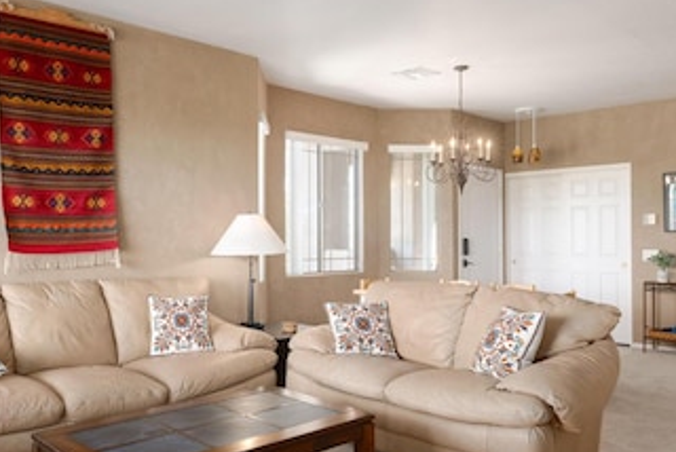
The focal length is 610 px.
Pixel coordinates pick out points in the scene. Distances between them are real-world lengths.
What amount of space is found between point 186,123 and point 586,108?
4760mm

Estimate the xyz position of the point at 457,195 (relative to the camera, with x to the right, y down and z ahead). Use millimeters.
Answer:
(1308, -330, 7056)

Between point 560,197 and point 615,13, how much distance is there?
3540mm

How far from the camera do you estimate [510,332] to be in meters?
3.22

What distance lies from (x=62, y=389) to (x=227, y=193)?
7.47 feet

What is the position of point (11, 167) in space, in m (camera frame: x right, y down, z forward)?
(-1.98, -0.35, 3.52)

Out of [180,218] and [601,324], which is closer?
[601,324]

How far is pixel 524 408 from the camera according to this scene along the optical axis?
261cm

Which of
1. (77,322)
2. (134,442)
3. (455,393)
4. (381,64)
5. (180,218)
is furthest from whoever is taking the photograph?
(381,64)

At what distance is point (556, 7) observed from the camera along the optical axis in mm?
4100

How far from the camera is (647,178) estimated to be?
270 inches

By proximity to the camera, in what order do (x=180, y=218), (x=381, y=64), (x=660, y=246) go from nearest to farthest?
(x=180, y=218) < (x=381, y=64) < (x=660, y=246)

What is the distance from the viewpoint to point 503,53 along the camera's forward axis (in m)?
5.04

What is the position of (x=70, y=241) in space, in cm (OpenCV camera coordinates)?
(-173, 10, 378)

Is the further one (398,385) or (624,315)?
(624,315)

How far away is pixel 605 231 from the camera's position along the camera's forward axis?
7.18 metres

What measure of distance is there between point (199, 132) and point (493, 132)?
4338 mm

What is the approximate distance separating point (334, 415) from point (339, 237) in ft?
12.8

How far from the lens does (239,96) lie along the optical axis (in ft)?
16.0

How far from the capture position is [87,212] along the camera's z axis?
153 inches

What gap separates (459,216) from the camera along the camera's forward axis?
7116mm

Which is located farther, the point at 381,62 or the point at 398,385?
the point at 381,62

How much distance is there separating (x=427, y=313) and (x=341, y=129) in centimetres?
314
